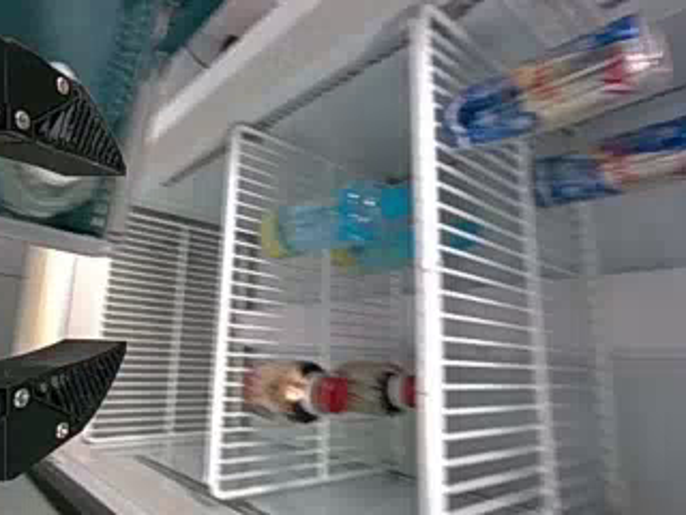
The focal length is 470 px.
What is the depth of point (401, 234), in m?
0.540
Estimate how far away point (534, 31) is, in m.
0.422
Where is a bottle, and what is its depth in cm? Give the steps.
Location: (294, 391)
Edge pixels: (295, 361), (295, 421)
Size in pixels = 421 - 361 = 60 px
True size ≈ 6.0 cm
Depth = focal length * true size / size in pixels = 470 * 6.0 / 60 = 47.0 cm
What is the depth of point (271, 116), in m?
0.596
